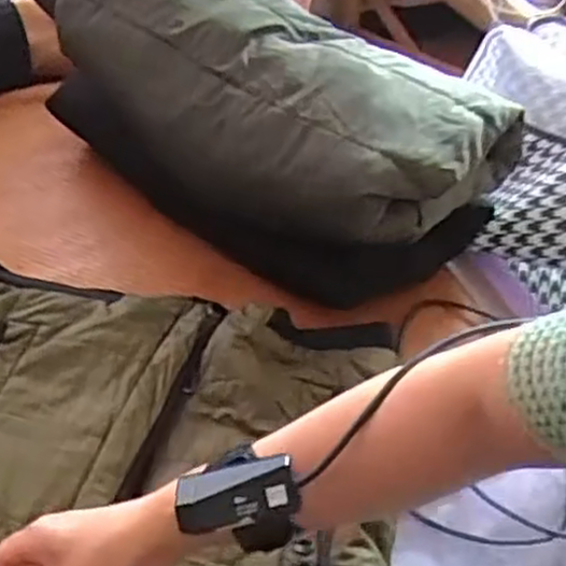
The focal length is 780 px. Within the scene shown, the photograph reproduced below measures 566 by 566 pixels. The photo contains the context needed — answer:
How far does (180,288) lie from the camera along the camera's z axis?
837mm

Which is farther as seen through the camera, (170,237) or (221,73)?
(170,237)

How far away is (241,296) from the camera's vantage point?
820mm

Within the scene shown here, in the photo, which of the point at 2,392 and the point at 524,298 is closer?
the point at 2,392

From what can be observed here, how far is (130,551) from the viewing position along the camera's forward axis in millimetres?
490

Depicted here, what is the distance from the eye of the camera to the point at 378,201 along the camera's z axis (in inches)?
25.30

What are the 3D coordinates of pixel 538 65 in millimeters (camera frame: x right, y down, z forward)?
(378, -323, 1147)

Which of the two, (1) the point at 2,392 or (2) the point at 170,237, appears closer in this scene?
(1) the point at 2,392

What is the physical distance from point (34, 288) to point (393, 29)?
4.930 ft

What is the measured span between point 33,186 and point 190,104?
10.34 inches

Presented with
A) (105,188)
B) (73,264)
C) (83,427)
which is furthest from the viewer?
(105,188)

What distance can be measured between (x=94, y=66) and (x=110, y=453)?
390mm

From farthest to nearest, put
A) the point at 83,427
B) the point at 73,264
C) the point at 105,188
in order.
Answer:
the point at 105,188, the point at 73,264, the point at 83,427

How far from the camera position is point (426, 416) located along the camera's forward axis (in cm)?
45.2

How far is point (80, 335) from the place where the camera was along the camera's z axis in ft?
2.30

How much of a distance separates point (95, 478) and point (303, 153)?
31.4cm

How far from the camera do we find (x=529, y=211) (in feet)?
2.72

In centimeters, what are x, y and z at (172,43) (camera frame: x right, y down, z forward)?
(-10.4, -22.6, 71.4)

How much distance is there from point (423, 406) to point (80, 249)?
1.605 feet

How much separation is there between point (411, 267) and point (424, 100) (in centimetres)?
21.4

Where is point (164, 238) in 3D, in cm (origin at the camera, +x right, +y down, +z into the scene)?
(-13.6, -5.1, 88.0)

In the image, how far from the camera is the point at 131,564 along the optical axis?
1.610 ft

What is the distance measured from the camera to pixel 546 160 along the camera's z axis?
86.7 cm
